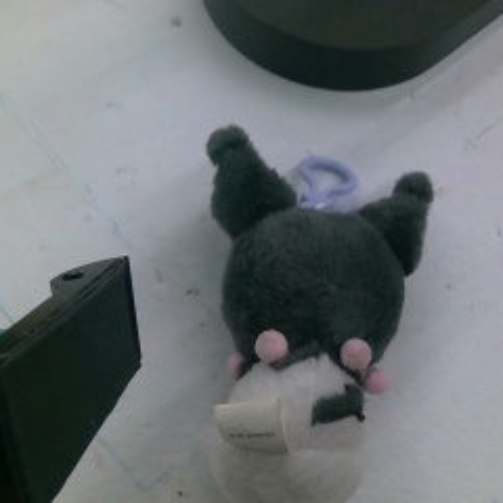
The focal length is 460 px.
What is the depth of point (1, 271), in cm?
18.4
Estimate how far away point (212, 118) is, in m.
0.22
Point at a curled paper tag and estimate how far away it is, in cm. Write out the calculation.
Position in the image: (250, 426)
Edges: (220, 431), (283, 426)
Size in pixels = √((283 - 220)² + (431 - 426)²) = 63 px
Physical size ≈ 1.7 cm
Distance = focal length × physical size / size in pixels = 460 × 1.7 / 63 = 12.4 cm
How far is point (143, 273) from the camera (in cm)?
19.0
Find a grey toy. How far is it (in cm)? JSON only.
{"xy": [321, 265], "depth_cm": 14.4}
